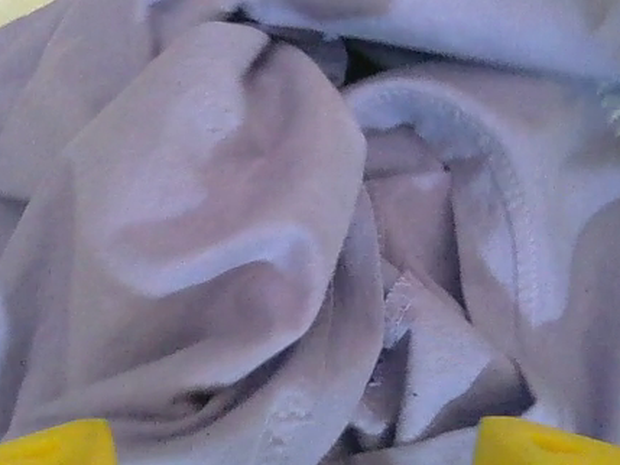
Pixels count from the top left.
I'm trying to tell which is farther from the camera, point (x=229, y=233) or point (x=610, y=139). point (x=610, y=139)
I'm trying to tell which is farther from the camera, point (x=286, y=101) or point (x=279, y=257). point (x=286, y=101)
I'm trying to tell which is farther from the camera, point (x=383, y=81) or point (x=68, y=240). point (x=383, y=81)
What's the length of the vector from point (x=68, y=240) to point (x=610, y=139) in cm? 17.9
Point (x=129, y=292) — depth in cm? 13.6
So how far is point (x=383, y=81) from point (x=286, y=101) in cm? 3.5
